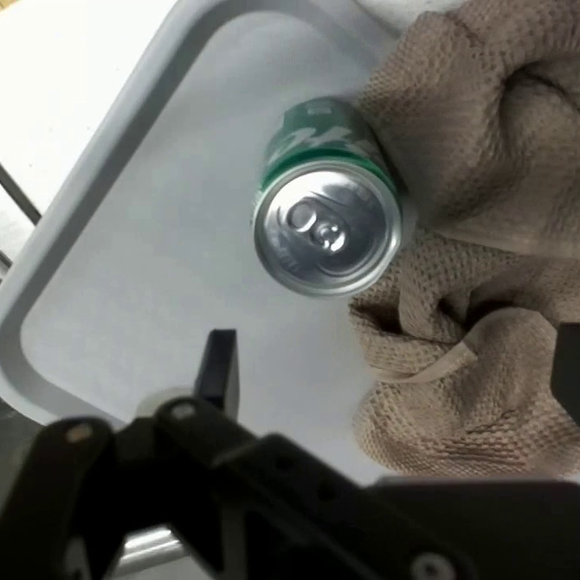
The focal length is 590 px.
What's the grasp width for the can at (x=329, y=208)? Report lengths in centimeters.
5

